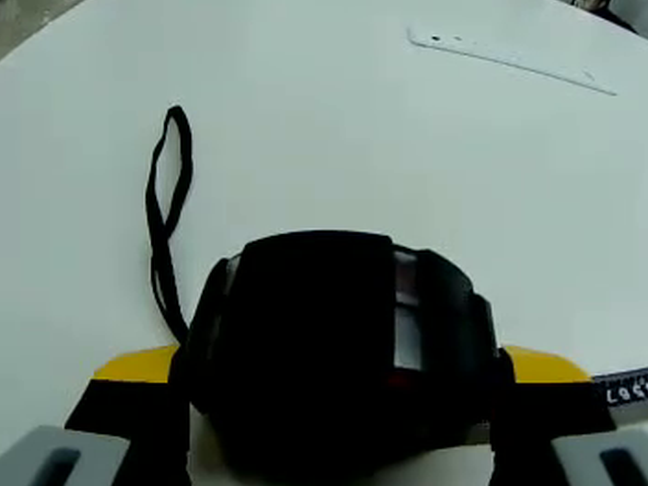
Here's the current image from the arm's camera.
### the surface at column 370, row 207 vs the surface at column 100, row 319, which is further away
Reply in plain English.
From the camera's viewpoint, the farther of the surface at column 370, row 207 and the surface at column 100, row 319 is the surface at column 370, row 207.

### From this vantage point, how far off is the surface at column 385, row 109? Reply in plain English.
The z-distance from the camera to the surface at column 385, row 109 is 10.6 inches.

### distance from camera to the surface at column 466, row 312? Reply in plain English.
The surface at column 466, row 312 lies at roughly 3.4 inches from the camera.

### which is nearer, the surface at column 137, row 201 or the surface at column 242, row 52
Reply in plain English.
Comparing the surface at column 137, row 201 and the surface at column 242, row 52, the smaller distance from the camera belongs to the surface at column 137, row 201.

